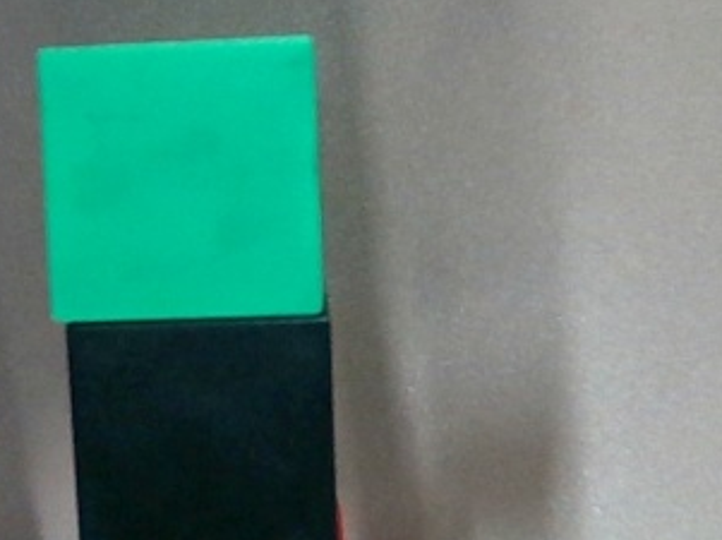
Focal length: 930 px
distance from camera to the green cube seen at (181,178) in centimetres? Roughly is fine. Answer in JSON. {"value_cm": 11}
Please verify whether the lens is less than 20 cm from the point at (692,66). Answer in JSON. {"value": true}
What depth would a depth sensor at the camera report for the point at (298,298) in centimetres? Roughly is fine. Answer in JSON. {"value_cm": 11}
